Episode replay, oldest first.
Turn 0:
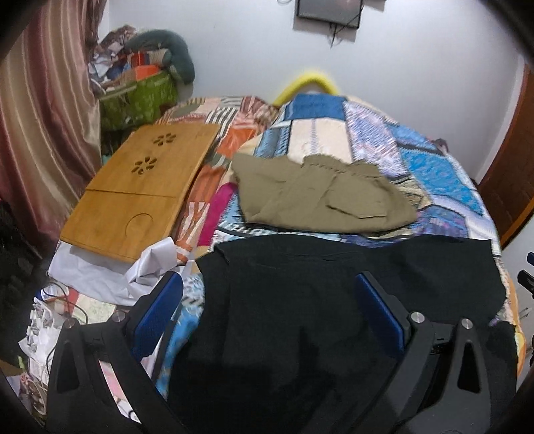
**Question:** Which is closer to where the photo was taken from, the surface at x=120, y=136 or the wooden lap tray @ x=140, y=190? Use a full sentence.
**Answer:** Depth-wise, of the surface at x=120, y=136 and the wooden lap tray @ x=140, y=190, the nearer is the wooden lap tray @ x=140, y=190.

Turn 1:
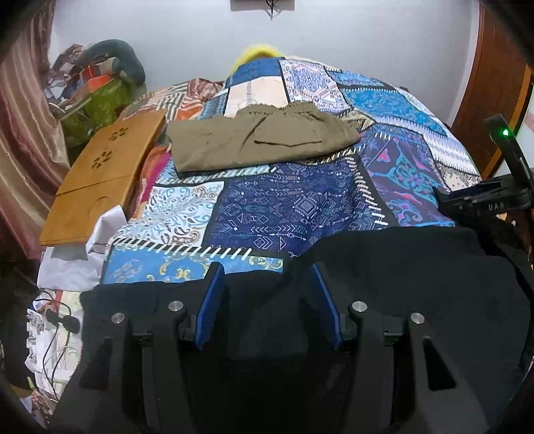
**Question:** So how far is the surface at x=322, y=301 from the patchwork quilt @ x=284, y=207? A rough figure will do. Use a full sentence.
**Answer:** From the surface at x=322, y=301 to the patchwork quilt @ x=284, y=207 it is 16 cm.

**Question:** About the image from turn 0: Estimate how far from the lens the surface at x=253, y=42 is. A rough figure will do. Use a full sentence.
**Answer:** The estimated depth of the surface at x=253, y=42 from the camera is 99 cm.

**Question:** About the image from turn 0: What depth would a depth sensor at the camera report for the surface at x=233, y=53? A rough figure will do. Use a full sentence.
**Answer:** The image puts the surface at x=233, y=53 at a depth of 105 cm.

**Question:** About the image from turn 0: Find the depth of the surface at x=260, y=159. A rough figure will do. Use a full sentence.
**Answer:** The distance from the camera to the surface at x=260, y=159 comes out to 38 cm.

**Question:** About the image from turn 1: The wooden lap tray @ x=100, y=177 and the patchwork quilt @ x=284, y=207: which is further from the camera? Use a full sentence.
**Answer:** Depth comparison of the wooden lap tray @ x=100, y=177 and the patchwork quilt @ x=284, y=207: the farther is the wooden lap tray.

